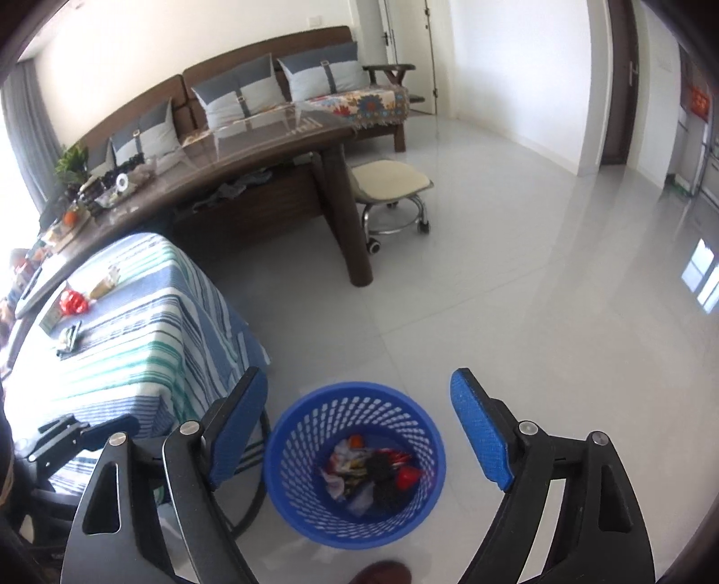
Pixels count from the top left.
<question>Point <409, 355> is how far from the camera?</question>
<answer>27.5 inches</answer>
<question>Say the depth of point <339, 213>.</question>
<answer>27.5 inches</answer>
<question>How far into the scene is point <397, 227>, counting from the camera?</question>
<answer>40.6 inches</answer>
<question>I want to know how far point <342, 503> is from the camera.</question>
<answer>17.2 inches</answer>
